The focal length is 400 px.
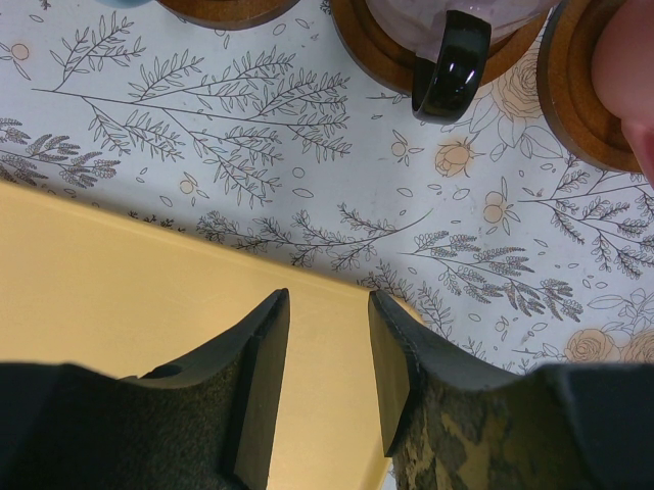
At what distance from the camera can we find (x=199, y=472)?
6.1cm

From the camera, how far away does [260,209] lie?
8.72 inches

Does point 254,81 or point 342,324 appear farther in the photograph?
point 342,324

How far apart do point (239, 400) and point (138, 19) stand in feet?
0.690

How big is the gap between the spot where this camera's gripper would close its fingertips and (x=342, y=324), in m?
0.088

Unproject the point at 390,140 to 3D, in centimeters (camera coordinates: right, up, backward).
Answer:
(3.2, 5.9, -21.4)

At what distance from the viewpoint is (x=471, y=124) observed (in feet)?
0.696

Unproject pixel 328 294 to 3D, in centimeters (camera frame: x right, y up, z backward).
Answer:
(-0.1, -2.6, -23.0)

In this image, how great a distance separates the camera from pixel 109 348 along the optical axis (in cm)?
23.6

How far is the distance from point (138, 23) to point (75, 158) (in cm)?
7.9

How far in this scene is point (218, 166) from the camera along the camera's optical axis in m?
0.217

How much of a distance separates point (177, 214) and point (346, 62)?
12.3 cm

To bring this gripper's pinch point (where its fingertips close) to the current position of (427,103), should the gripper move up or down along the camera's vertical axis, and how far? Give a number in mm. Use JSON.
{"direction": "up", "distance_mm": 69}

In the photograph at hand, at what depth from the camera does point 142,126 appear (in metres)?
0.213

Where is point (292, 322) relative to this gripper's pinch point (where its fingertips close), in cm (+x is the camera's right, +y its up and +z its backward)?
(-2.1, -2.4, -8.4)

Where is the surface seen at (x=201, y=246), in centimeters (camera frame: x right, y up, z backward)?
(-7.1, 0.2, -22.2)

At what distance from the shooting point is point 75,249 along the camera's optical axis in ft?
0.737

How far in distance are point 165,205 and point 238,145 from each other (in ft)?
0.175

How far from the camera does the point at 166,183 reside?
0.718 ft

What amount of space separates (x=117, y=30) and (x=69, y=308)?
0.156m

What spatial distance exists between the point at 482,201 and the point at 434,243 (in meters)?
0.035

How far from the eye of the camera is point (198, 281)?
22.8cm

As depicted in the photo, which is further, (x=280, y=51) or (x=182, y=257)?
(x=182, y=257)

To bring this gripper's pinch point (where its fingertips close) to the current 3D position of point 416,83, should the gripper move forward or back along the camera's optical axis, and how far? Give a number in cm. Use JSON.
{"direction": "forward", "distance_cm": 2.3}
